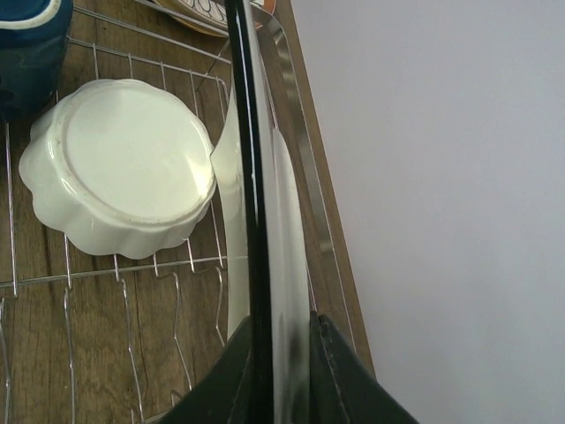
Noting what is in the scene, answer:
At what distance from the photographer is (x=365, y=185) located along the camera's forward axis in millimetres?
458

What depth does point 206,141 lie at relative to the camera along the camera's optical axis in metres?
0.285

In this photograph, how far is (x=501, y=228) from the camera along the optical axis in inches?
13.44

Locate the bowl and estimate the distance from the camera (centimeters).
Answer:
(124,163), 23.3 centimeters

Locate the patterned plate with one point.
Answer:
(203, 11)

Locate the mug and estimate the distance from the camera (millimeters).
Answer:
(26, 44), 179 millimeters

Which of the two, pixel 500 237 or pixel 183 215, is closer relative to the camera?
pixel 183 215

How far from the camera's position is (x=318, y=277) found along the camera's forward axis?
1.405ft

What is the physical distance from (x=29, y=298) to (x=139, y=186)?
110 millimetres

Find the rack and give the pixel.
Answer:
(219, 231)

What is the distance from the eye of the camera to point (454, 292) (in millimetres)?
376

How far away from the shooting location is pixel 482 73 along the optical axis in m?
0.351

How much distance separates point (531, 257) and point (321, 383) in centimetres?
34.9

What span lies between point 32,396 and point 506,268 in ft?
1.344

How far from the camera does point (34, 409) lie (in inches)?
8.83

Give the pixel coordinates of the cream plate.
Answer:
[287,230]

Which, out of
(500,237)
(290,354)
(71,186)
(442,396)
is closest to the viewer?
(290,354)

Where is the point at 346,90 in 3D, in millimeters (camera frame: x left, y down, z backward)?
(-91, -169, -478)

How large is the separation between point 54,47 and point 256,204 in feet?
0.648

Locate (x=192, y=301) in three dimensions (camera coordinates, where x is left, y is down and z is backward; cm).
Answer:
(8.1, 8.2, -31.5)

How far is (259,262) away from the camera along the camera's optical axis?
0.071 m

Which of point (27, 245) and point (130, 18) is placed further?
point (130, 18)
